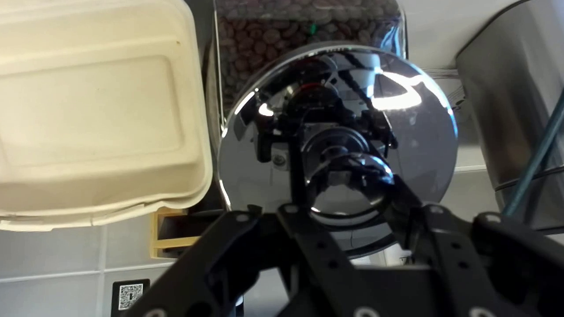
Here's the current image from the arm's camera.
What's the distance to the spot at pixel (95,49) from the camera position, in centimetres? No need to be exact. It's roughly 26 cm from the lens.
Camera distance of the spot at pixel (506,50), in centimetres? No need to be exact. It's roughly 32 cm from the lens.
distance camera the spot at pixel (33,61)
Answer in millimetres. Roughly 267 mm.
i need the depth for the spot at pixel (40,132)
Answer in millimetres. 279 mm, roughly.
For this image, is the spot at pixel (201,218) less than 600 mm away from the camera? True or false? True.
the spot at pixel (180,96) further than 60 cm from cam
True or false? False.
